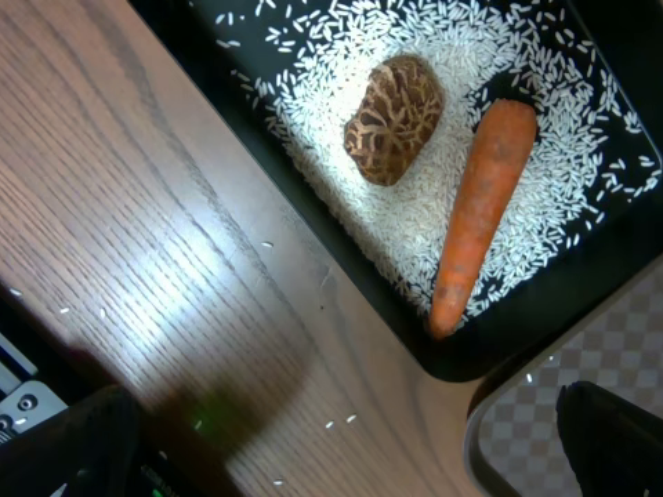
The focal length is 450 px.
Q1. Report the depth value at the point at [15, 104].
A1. 9.8 inches.

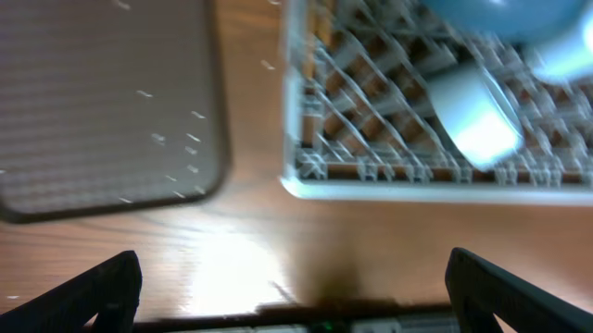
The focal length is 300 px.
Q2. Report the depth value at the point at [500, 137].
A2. 12.4 inches.

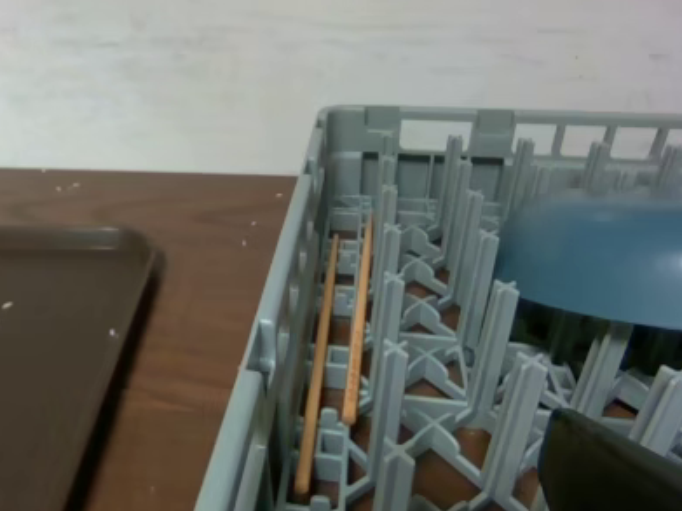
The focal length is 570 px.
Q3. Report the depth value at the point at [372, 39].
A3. 21.5 inches.

